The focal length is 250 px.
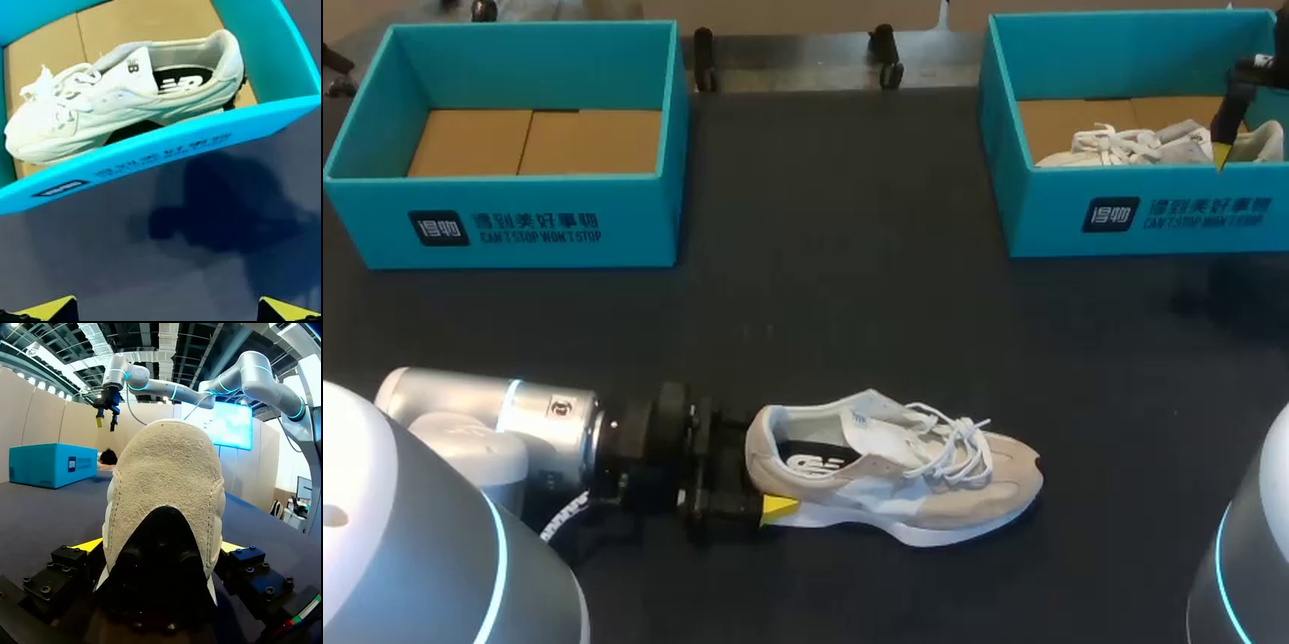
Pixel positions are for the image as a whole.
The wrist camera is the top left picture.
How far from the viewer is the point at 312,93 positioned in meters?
0.196

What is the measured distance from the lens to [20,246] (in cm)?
31.4

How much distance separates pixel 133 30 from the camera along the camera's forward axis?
0.346 meters

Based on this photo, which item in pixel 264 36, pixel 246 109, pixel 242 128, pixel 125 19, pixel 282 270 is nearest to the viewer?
pixel 246 109

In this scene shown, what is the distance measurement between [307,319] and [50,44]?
446 millimetres

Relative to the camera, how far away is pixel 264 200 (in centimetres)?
30.7

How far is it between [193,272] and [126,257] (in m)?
0.090

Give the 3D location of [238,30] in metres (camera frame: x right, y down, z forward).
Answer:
(0.103, -0.186, 0.303)

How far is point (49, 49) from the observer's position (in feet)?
1.148

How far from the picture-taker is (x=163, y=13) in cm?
34.8

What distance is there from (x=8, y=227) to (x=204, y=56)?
0.352 metres

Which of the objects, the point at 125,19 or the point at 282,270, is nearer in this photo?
the point at 282,270

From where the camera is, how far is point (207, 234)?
30.4cm

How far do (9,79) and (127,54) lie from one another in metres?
0.248

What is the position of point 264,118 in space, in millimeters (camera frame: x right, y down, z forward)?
(87, -39, 198)

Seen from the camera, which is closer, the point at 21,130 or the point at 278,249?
the point at 21,130

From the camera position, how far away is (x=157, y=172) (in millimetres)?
318
